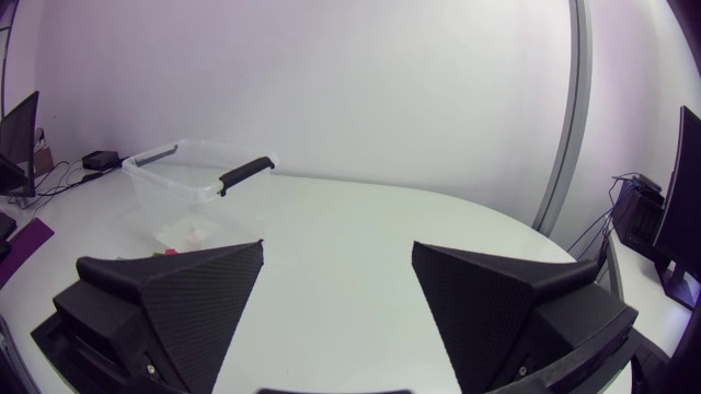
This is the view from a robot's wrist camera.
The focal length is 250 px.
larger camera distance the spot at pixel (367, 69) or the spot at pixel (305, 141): The spot at pixel (305, 141)
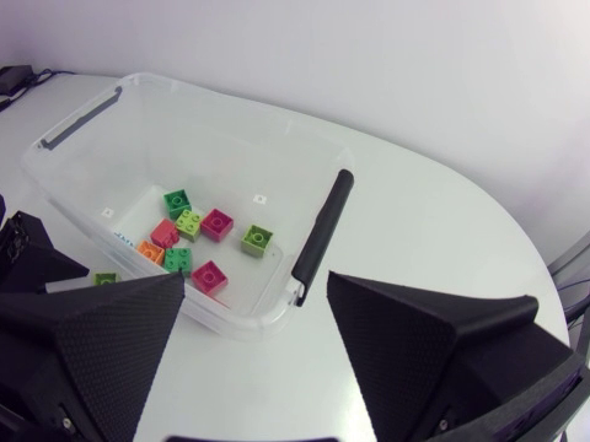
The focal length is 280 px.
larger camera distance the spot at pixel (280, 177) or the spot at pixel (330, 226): The spot at pixel (280, 177)
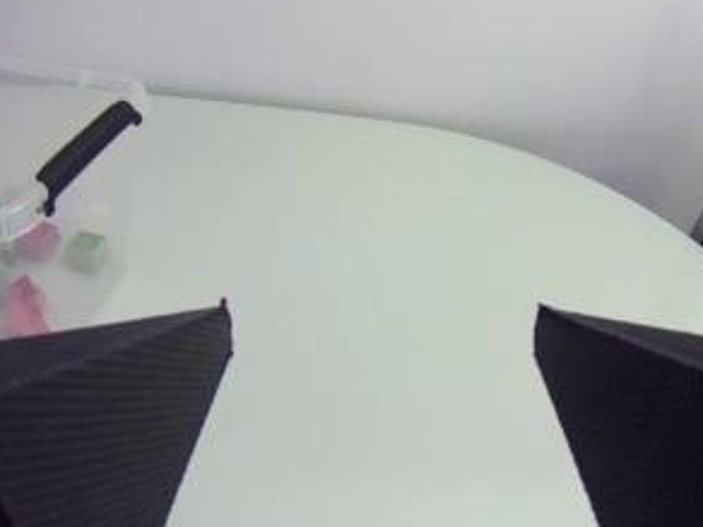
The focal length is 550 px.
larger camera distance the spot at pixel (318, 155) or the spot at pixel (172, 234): The spot at pixel (318, 155)
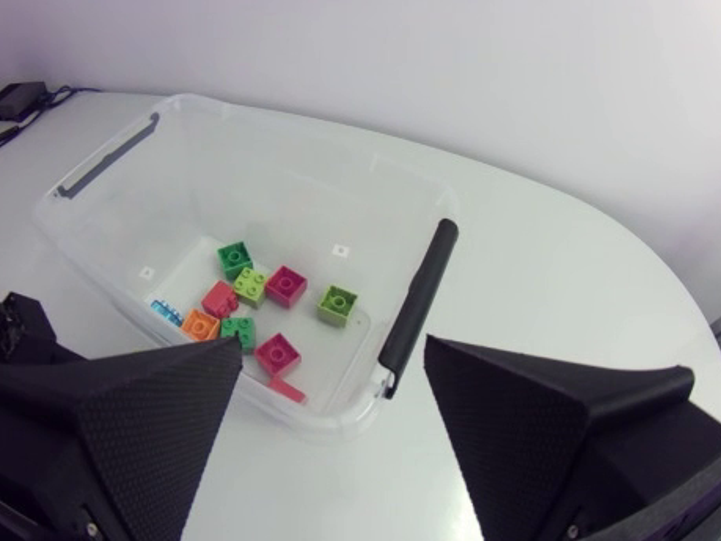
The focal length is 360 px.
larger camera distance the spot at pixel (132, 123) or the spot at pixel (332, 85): The spot at pixel (332, 85)
